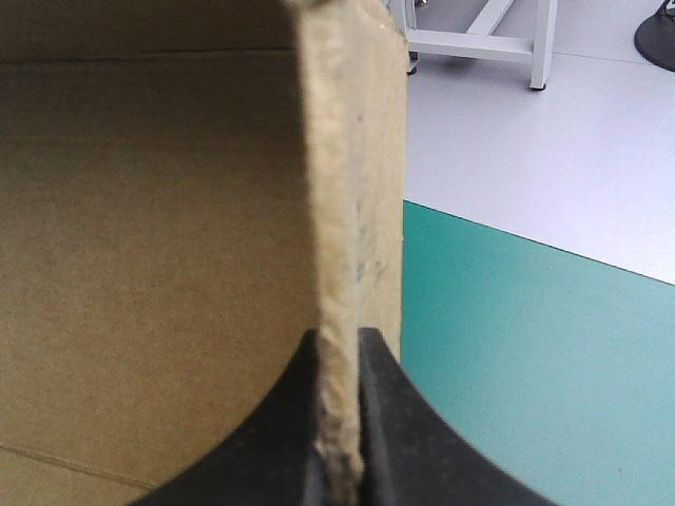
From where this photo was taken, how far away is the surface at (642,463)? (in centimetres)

46.0 cm

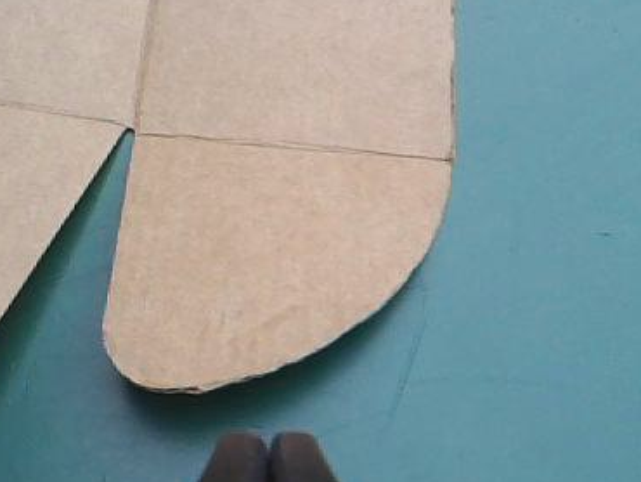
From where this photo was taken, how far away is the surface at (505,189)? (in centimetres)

25.9 cm

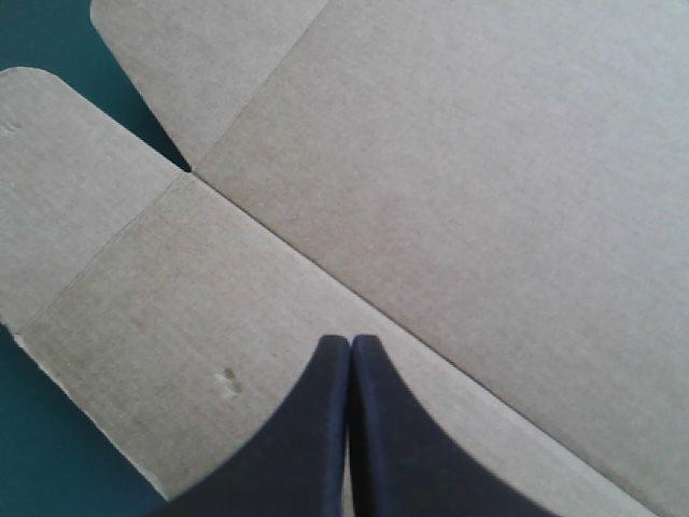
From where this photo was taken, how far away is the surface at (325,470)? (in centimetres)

6.9 cm

